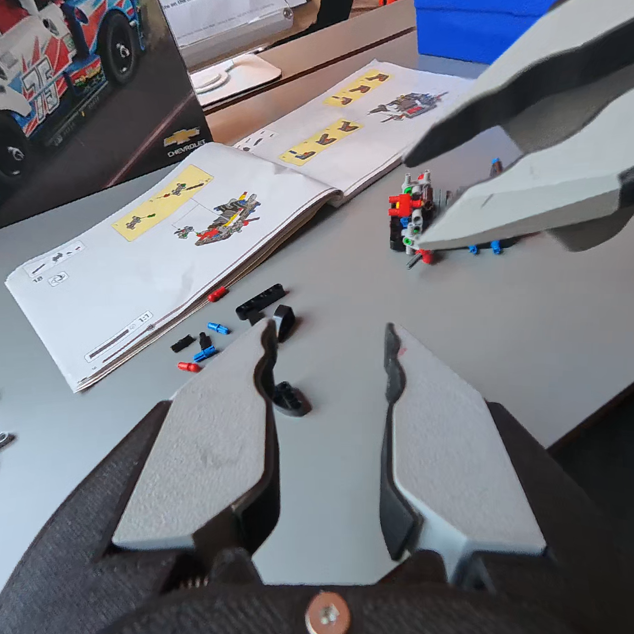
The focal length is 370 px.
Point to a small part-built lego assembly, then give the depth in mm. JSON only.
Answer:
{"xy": [408, 214], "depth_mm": 285}

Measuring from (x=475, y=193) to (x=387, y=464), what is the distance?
102mm

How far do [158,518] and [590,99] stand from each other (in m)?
0.20

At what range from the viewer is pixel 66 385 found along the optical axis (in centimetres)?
26.2

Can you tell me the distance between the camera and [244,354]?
11.0 cm

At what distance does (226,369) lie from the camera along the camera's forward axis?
0.338 ft

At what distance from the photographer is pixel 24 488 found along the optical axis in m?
0.21

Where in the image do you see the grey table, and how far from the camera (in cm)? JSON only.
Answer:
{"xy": [487, 323], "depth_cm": 23.1}

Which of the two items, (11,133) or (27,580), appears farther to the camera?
(11,133)

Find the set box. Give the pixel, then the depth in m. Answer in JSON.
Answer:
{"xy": [35, 61], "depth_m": 0.381}

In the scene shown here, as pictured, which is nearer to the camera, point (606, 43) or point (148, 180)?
point (606, 43)

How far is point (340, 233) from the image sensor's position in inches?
12.68

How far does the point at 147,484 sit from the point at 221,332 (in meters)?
0.20

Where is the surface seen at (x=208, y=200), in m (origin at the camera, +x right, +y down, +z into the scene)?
(-0.105, -0.108, 0.382)

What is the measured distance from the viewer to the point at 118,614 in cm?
4.9

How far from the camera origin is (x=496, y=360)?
0.694 feet

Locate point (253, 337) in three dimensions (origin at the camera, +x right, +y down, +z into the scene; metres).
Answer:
(-0.020, 0.008, 0.119)

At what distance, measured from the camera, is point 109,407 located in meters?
0.24

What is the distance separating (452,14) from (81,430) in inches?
23.89

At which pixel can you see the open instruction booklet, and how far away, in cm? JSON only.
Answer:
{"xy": [158, 261], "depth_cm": 33.4}

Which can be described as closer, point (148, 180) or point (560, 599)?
point (560, 599)
